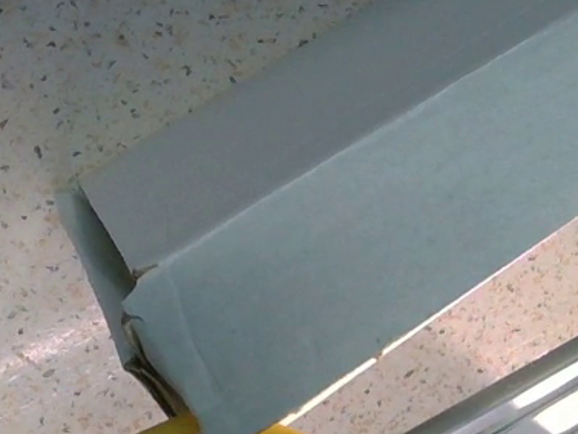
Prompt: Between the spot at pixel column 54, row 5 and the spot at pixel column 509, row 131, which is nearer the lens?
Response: spot at pixel column 509, row 131

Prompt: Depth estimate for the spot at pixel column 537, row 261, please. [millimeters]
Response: 303

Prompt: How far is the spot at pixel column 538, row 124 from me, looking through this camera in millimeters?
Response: 96

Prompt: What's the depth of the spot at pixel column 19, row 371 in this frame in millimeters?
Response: 207

